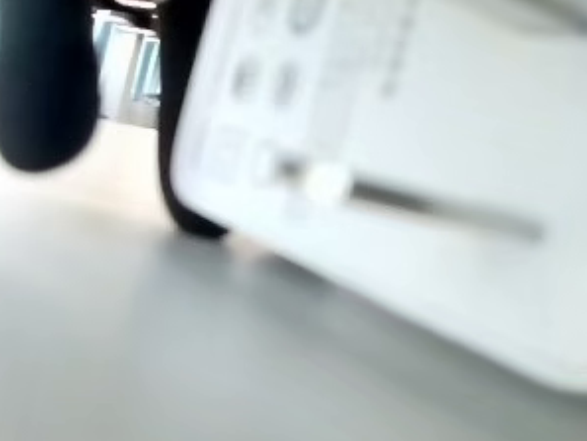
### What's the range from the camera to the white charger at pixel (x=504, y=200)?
around 5.5 centimeters

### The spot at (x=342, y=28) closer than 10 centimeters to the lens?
yes

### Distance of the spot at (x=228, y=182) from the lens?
around 7.9 centimeters

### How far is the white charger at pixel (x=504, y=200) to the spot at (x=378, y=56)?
around 1.7 centimeters

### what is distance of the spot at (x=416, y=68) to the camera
around 6.2 centimeters

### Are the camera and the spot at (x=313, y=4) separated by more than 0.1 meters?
no

